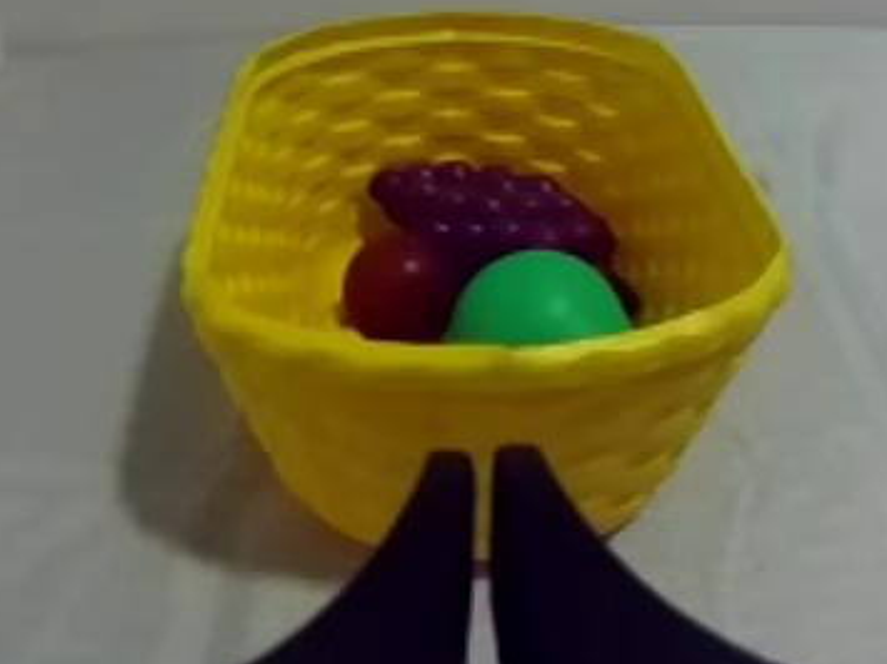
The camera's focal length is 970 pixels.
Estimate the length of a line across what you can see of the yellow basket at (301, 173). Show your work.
Physical size ≈ 18.0 cm
Edge pixels: (183, 293), (789, 255)
Size in the image = sqrt((789 - 183)^2 + (293 - 255)^2) = 607 px
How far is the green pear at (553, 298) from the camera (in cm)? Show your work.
Physical size ≈ 6.0 cm
Edge pixels: (458, 298), (618, 298)
Size in the image = 618 - 458 = 160 px
Distance from the camera = focal length * physical size / size in the image = 970 * 6.0 / 160 = 36.4 cm
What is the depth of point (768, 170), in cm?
51.9
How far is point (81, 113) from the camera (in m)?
0.618
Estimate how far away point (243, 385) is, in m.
0.281
